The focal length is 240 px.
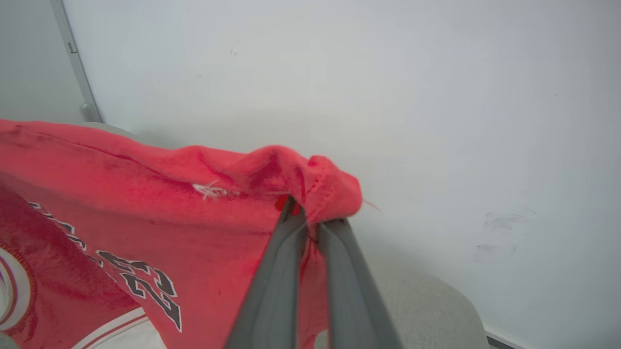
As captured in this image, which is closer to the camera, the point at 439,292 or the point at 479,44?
the point at 479,44

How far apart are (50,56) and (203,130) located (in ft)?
1.927

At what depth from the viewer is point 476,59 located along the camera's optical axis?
0.401m

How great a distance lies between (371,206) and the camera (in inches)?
25.06

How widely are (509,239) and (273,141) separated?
62.3cm

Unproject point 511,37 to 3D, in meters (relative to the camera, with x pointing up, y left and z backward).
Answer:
(0.217, -0.326, -0.368)

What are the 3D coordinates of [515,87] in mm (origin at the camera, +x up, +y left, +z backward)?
(147, -357, -399)

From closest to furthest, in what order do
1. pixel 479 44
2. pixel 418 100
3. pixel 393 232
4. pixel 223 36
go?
pixel 479 44 < pixel 418 100 < pixel 223 36 < pixel 393 232

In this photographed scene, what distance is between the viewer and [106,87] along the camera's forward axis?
81.3 centimetres

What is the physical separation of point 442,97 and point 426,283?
37.1 centimetres

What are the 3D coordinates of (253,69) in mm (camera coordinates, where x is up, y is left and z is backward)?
(245, 133, -565)

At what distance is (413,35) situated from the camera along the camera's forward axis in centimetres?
41.8

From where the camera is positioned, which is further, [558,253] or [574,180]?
[558,253]

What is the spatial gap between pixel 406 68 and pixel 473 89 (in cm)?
12.5

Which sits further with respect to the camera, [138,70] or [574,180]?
[138,70]

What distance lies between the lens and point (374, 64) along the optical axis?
18.27 inches

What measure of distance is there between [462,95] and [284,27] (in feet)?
1.234

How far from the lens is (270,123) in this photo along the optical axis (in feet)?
2.038

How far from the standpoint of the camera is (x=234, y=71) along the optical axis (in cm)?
58.7

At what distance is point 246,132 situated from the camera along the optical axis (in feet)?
2.182

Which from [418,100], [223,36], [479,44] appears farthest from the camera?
[223,36]

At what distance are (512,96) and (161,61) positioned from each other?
0.831 m

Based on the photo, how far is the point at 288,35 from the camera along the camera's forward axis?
0.496 metres
